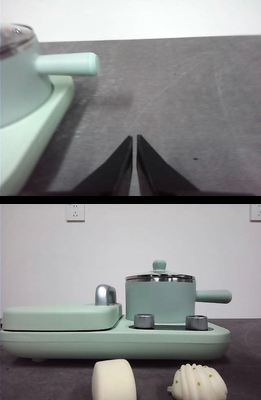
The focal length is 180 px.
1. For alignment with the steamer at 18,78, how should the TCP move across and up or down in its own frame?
Left by 142 millimeters, up by 12 millimeters.
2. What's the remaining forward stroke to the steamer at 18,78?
116 millimeters.
